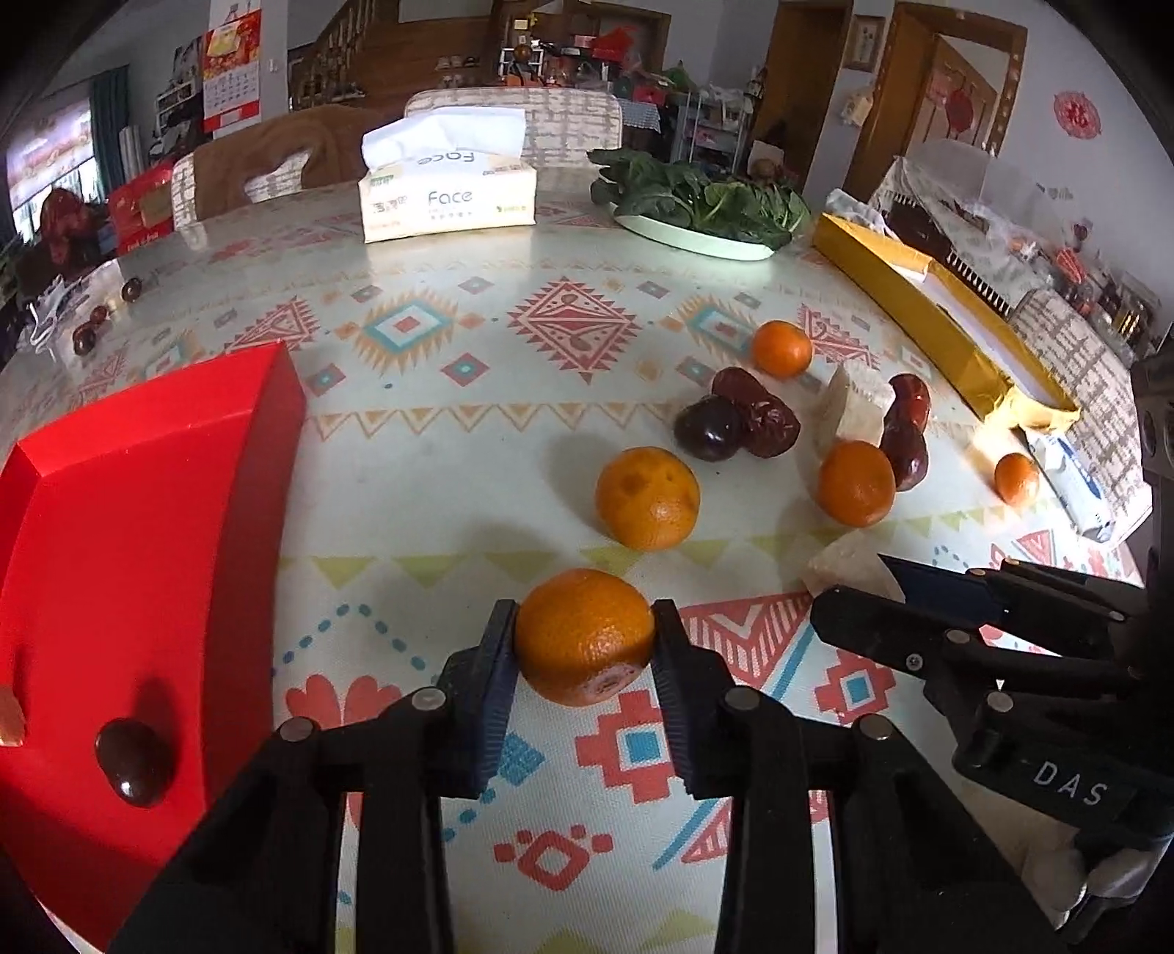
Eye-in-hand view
- Towing the orange at pixel (585, 627) and the dark fruit at pixel (706, 428) away from the lens together, is the orange at pixel (585, 627) the trailing one?
- Yes.
- If the camera's view of one object were obstructed by the other after lining them up, which would be getting obstructed, the dark fruit at pixel (706, 428) or the orange at pixel (585, 627)?
- The dark fruit.
